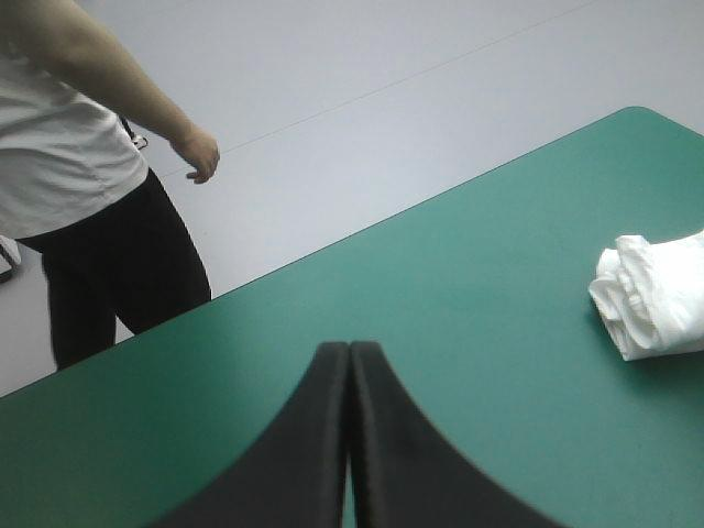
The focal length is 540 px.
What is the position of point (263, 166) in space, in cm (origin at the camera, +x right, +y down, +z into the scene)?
(-35.3, -29.6, 228.2)

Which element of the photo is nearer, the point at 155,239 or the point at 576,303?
the point at 576,303

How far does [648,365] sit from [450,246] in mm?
278

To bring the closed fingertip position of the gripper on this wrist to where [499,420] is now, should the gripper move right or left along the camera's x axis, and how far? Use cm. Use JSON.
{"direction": "right", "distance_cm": 15.8}

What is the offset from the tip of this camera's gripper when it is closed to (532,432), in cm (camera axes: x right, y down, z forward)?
(18.7, 16.9, 43.9)

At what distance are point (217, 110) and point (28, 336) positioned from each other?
51.94 inches

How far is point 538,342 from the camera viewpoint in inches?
24.95

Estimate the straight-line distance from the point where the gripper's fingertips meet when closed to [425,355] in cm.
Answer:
54.3

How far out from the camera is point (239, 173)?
2277 mm

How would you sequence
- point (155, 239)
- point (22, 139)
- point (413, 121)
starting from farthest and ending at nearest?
point (413, 121), point (155, 239), point (22, 139)

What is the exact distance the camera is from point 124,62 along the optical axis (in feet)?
2.444

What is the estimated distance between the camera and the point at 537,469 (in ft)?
1.748

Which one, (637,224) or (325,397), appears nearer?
(325,397)

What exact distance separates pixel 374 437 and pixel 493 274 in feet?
2.178

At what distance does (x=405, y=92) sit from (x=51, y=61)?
1.967m

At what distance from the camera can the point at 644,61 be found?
2.325m

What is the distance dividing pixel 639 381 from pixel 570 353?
71 mm

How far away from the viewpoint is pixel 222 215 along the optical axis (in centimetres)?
211.6

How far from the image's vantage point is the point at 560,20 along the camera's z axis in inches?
106.89

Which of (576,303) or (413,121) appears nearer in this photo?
(576,303)

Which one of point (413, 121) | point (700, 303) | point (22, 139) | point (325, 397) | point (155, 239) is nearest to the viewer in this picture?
point (325, 397)

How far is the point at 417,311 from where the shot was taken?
69.2 centimetres

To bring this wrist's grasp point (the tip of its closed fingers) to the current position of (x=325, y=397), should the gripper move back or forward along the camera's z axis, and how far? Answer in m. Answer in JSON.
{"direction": "back", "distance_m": 0.029}

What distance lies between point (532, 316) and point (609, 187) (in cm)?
26.7

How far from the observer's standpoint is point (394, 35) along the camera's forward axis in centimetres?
290.6

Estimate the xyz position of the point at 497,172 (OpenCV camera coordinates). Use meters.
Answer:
(0.236, -0.102, 0.856)

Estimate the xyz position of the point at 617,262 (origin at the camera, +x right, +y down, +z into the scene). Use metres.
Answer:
(0.320, 0.030, 0.651)
